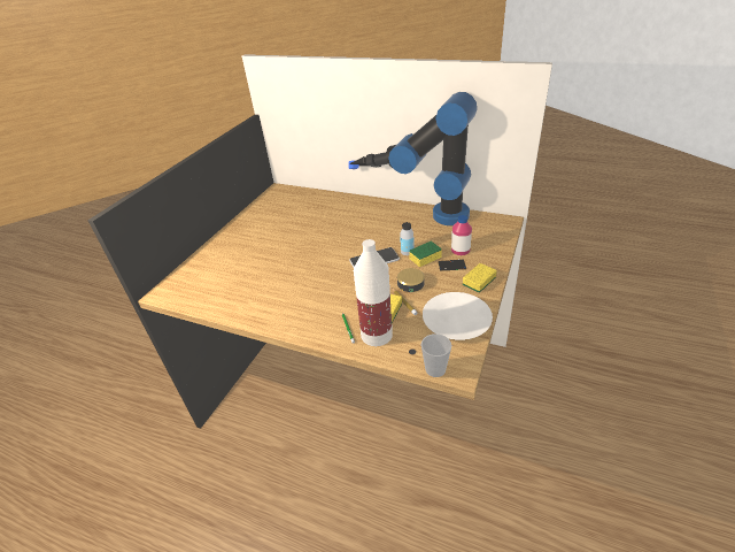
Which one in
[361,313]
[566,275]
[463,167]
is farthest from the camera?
[566,275]

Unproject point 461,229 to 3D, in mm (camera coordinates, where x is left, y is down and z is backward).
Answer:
(-303, -151, -1491)

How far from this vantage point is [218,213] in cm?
176.6

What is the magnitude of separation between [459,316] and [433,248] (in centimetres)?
29.8

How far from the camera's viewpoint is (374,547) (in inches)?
59.27

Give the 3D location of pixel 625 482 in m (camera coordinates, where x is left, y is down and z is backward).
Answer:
(-0.902, 0.721, -1.611)

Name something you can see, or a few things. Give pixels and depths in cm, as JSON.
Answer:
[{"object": "can", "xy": [410, 280], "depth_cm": 141.1}, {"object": "cup", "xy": [435, 347], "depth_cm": 117.0}, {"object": "bottle", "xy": [373, 296], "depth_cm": 114.2}, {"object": "plate", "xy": [457, 315], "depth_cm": 131.9}]

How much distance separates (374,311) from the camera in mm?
1173

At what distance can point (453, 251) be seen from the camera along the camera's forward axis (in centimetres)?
155.7

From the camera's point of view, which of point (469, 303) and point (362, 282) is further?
point (469, 303)

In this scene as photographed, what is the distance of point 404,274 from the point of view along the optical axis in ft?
4.71

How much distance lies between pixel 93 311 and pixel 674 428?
9.304 feet

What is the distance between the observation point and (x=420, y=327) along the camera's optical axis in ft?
4.26

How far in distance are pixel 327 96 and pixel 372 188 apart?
39.1 centimetres

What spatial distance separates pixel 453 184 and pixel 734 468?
1405 millimetres

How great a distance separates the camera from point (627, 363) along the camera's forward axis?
79.02 inches

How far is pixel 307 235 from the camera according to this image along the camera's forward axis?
171.5cm

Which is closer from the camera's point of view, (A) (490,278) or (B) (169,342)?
(A) (490,278)
